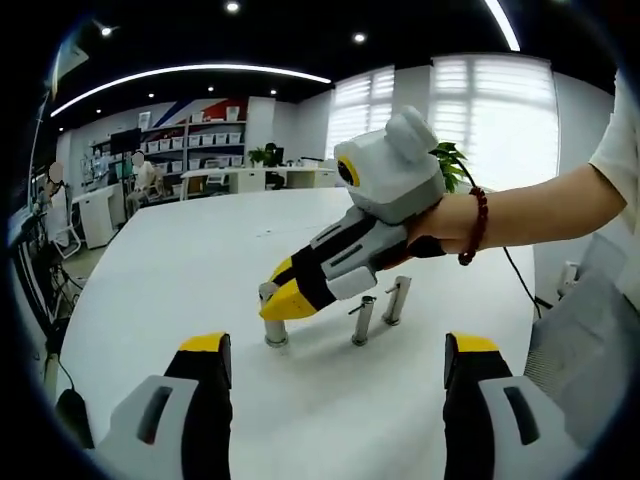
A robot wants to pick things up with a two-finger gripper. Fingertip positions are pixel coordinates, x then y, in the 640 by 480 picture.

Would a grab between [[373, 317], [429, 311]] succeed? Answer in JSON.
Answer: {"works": false, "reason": "misses"}

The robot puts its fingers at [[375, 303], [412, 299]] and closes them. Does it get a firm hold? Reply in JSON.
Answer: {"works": true}

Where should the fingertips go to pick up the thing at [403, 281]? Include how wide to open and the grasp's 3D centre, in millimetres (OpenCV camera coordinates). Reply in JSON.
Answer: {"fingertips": [[386, 286], [405, 313]], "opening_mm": 56, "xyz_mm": [76, 69, 250]}

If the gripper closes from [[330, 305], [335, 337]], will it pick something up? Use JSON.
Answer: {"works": false, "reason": "misses"}

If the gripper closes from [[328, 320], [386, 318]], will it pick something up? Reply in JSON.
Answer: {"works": true}

